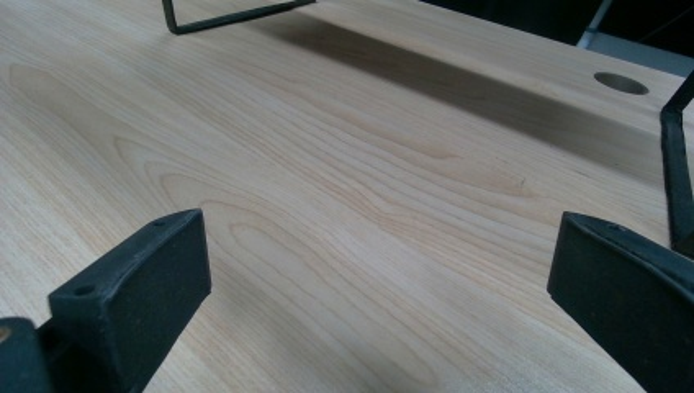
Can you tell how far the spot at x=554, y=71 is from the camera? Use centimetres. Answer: about 49.3 cm
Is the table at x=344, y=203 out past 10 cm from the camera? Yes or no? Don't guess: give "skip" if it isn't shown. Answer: yes
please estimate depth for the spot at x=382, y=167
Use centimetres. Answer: about 29.5 cm
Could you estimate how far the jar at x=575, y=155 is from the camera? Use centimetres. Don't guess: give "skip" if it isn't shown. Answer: skip
